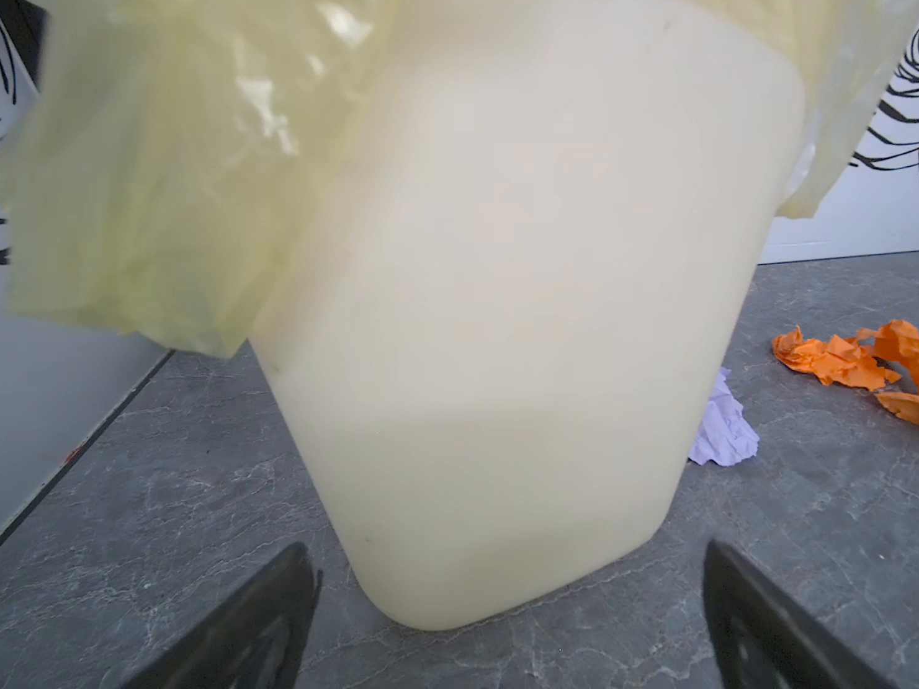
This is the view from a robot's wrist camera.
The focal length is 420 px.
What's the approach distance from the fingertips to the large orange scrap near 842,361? About 23.3 centimetres.
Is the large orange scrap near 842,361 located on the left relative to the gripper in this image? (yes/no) No.
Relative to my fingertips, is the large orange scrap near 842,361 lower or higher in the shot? Higher.
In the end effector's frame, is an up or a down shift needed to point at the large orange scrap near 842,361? Down.
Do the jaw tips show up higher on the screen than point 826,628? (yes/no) Yes.
